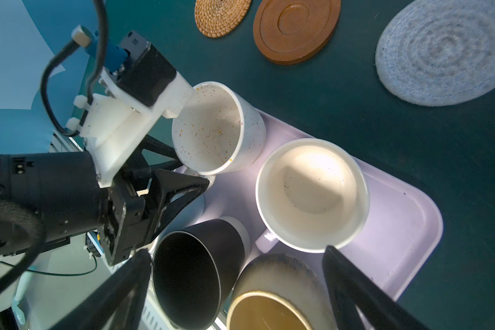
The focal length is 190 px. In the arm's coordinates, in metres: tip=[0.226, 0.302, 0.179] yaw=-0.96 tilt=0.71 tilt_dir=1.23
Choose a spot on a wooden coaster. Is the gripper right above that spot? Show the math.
Wooden coaster: at (294, 29)
Going straight down, the gripper lands at: (270, 219)
Gap right in the image ≈ 0.020 m
Gap up in the image ≈ 0.217 m
Image right, in the arm's axes = (cos(yaw), sin(yaw)) = (cos(-0.96), sin(-0.96)) = (0.574, -0.819)
Image up, in the arm's axes = (-sin(yaw), cos(yaw)) = (0.819, 0.574)
Move = gap right × image right + gap up × image up = 0.020 × (0.574, -0.819) + 0.217 × (0.819, 0.574) = (0.189, 0.108) m
New position = tip + move = (0.226, 0.302) + (0.189, 0.108) = (0.415, 0.410) m
Distance to move = √(0.189² + 0.108²) = 0.218 m
Lined up (within 0.02 m)? 0.218 ≥ 0.02, so no
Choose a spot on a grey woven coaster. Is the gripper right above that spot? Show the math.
Grey woven coaster: at (438, 57)
Going straight down, the gripper lands at: (270, 219)
Gap right in the image ≈ 0.155 m
Gap up in the image ≈ 0.146 m
Image right, in the arm's axes = (cos(yaw), sin(yaw)) = (cos(-0.96), sin(-0.96)) = (0.574, -0.819)
Image up, in the arm's axes = (-sin(yaw), cos(yaw)) = (0.819, 0.574)
Move = gap right × image right + gap up × image up = 0.155 × (0.574, -0.819) + 0.146 × (0.819, 0.574) = (0.209, -0.043) m
New position = tip + move = (0.226, 0.302) + (0.209, -0.043) = (0.435, 0.259) m
Distance to move = √(0.209² + (-0.043)²) = 0.213 m
Lined up (within 0.02 m)? 0.213 ≥ 0.02, so no
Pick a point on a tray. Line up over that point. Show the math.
Tray: at (396, 242)
Going straight down, the gripper lands at: (270, 219)
Gap right in the image ≈ 0.111 m
Gap up in the image ≈ -0.030 m
Image right, in the arm's axes = (cos(yaw), sin(yaw)) = (cos(-0.96), sin(-0.96)) = (0.574, -0.819)
Image up, in the arm's axes = (-sin(yaw), cos(yaw)) = (0.819, 0.574)
Move = gap right × image right + gap up × image up = 0.111 × (0.574, -0.819) + (-0.030) × (0.819, 0.574) = (0.039, -0.108) m
New position = tip + move = (0.226, 0.302) + (0.039, -0.108) = (0.265, 0.194) m
Distance to move = √(0.039² + (-0.108)²) = 0.115 m
Already lined up (within 0.02 m)? 0.115 ≥ 0.02, so no
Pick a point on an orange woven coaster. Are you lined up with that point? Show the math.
Orange woven coaster: at (220, 17)
Going straight down, the gripper lands at: (270, 219)
Gap right in the image ≈ -0.093 m
Gap up in the image ≈ 0.274 m
Image right, in the arm's axes = (cos(yaw), sin(yaw)) = (cos(-0.96), sin(-0.96)) = (0.574, -0.819)
Image up, in the arm's axes = (-sin(yaw), cos(yaw)) = (0.819, 0.574)
Move = gap right × image right + gap up × image up = -0.093 × (0.574, -0.819) + 0.274 × (0.819, 0.574) = (0.171, 0.233) m
New position = tip + move = (0.226, 0.302) + (0.171, 0.233) = (0.397, 0.535) m
Distance to move = √(0.171² + 0.233²) = 0.289 m
Lined up (within 0.02 m)? 0.289 ≥ 0.02, so no
